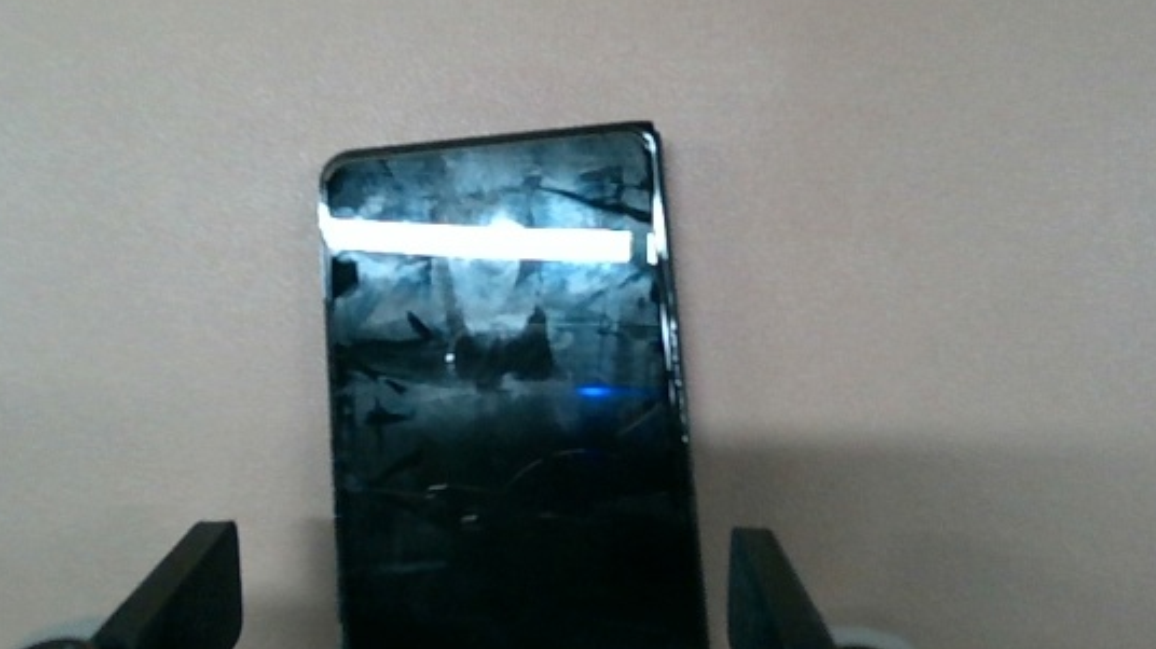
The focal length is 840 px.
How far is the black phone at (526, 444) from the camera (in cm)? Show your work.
Physical size ≈ 7.1 cm
Endpoints: (332, 456), (685, 435)
Apparent size = √((685 - 332)² + (456 - 435)²) = 354 px
Depth = focal length · physical size / apparent size = 840 · 7.1 / 354 = 16.8 cm
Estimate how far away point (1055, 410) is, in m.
0.170
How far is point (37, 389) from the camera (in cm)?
18.6
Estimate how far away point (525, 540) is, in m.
0.164
